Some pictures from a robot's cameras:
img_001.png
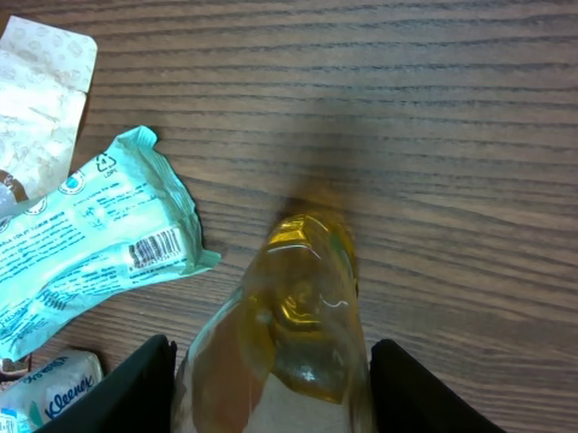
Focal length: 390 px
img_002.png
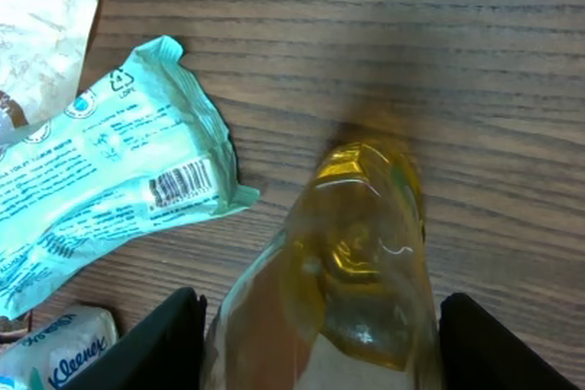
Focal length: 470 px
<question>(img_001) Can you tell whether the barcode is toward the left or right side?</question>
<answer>left</answer>
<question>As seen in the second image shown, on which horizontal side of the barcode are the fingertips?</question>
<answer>right</answer>
